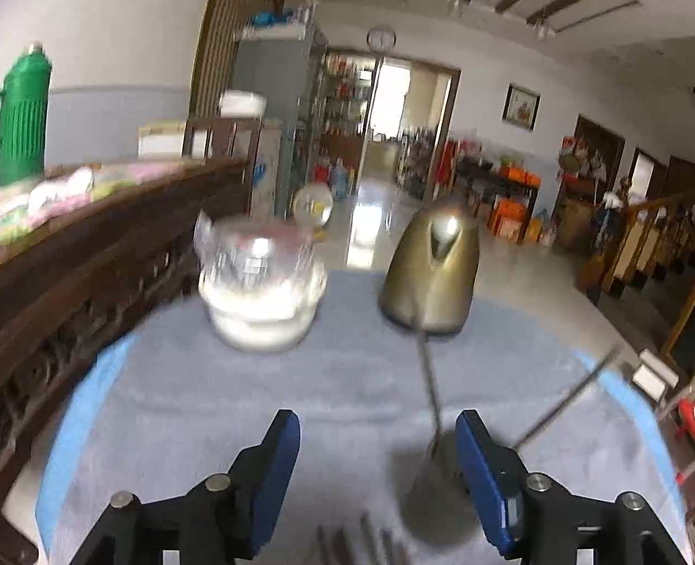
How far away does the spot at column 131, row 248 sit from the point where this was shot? It's roughly 44.2 cm from the lens.
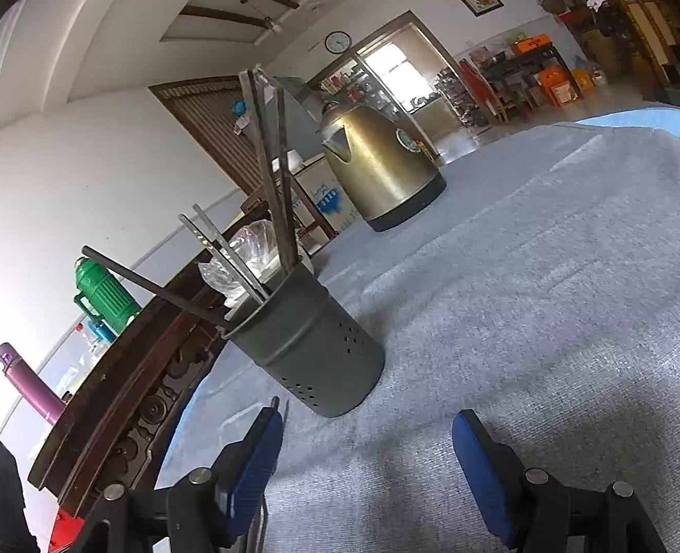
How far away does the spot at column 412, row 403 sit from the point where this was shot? It's roughly 17.9 cm from the lens.
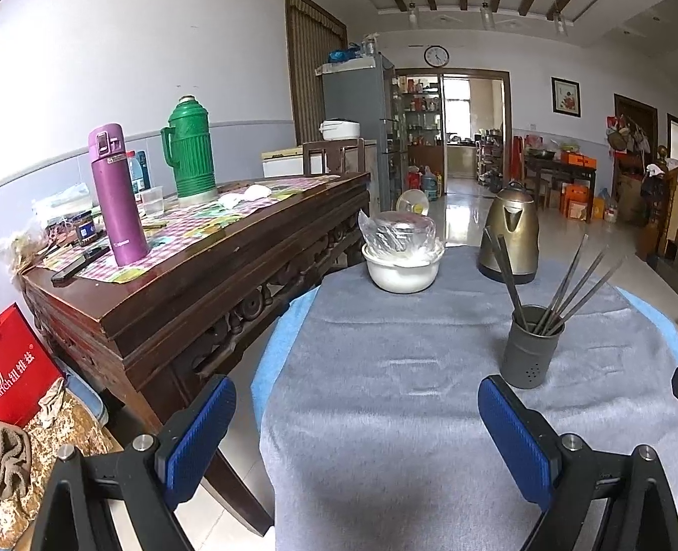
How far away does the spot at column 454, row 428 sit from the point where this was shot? It's roughly 33.2 cm from the lens.
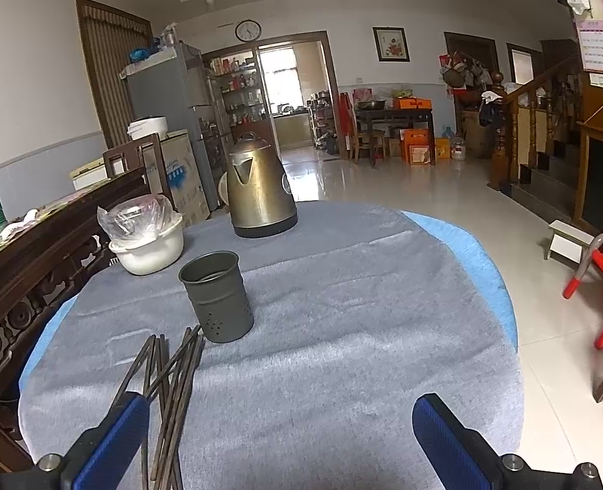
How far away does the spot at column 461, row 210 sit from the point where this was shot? It's roughly 233.0 cm from the lens.
